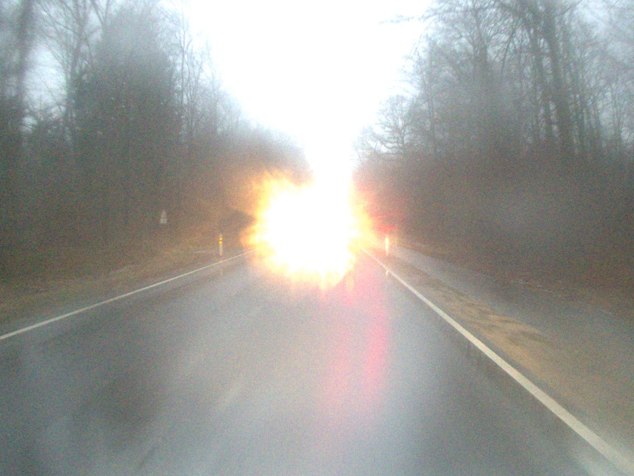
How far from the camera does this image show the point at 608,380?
789 centimetres

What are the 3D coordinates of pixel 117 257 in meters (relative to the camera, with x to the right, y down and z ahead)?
(-9.00, 0.85, 34.14)

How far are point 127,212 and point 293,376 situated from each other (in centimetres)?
5067

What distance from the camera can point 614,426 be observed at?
19.7 ft

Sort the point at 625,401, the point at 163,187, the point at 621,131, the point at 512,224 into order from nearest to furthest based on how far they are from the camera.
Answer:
the point at 625,401
the point at 621,131
the point at 512,224
the point at 163,187

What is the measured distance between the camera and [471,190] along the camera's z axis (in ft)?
183

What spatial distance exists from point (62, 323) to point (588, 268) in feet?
61.2

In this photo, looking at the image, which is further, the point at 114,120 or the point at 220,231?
the point at 114,120

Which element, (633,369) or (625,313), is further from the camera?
(625,313)

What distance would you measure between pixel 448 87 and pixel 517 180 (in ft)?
32.6

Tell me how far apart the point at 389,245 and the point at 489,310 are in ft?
74.5

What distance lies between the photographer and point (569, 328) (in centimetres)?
1216

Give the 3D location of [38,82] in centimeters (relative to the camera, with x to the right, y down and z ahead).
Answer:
(-1082, -576, 2956)

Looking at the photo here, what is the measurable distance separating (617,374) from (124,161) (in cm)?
5146

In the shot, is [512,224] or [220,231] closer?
[512,224]

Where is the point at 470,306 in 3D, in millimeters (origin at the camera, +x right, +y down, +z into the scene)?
(2995, 1281, 14419)

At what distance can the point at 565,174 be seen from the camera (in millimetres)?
29494

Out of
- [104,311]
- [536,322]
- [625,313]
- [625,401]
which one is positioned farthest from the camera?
[104,311]

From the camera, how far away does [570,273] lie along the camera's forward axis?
2634 centimetres

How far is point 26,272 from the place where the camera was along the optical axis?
28.3 meters

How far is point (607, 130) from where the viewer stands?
23.0 m

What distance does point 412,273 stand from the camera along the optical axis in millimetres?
24753

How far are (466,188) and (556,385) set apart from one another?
162 ft
